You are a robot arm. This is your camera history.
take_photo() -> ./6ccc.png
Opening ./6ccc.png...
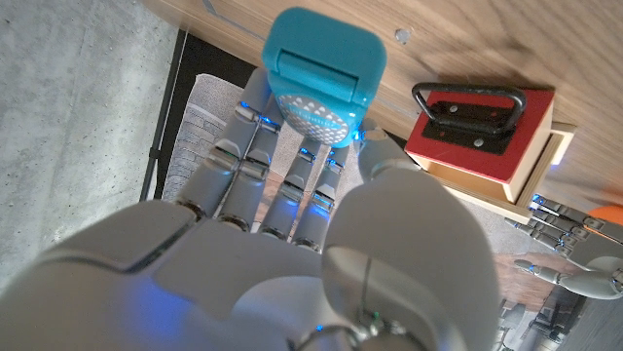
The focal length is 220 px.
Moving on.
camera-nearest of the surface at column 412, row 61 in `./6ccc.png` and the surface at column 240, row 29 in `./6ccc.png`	The surface at column 412, row 61 in `./6ccc.png`.
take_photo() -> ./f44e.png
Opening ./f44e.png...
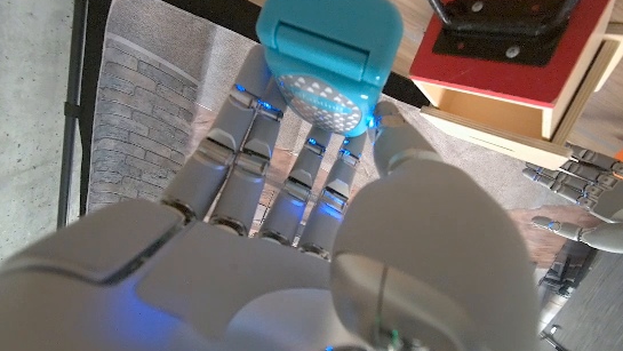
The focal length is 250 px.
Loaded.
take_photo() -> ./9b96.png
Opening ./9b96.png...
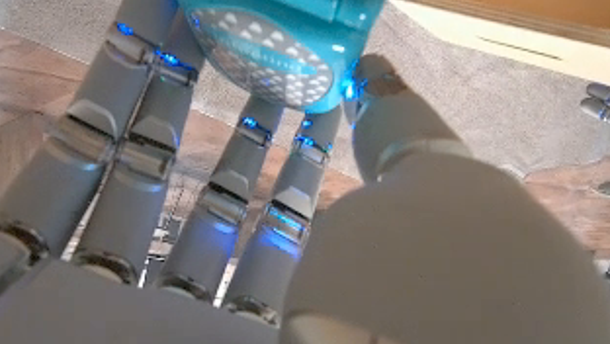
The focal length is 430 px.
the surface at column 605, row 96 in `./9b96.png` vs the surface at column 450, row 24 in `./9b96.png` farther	The surface at column 605, row 96 in `./9b96.png`.
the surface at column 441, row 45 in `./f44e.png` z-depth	22.5 cm.
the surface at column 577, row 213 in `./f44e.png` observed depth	86.2 cm.
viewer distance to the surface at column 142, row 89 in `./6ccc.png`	64.9 cm.
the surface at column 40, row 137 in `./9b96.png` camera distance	52.1 cm.
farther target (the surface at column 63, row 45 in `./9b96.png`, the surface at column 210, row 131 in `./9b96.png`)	The surface at column 210, row 131 in `./9b96.png`.
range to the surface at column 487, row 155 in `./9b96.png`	82.0 cm.
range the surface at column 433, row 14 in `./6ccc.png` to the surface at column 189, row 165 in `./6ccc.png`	65.2 cm.
